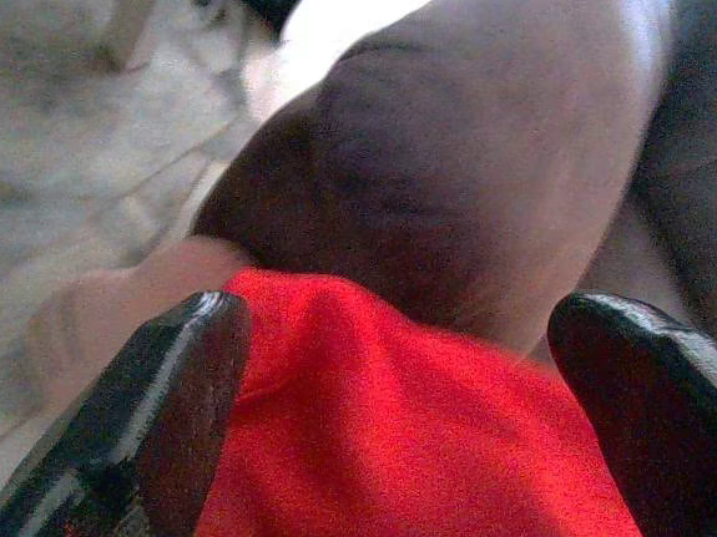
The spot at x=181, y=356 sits 0.070 m from the camera.
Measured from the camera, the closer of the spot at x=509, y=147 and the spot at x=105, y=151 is the spot at x=509, y=147.
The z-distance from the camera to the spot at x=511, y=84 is 0.299 m.
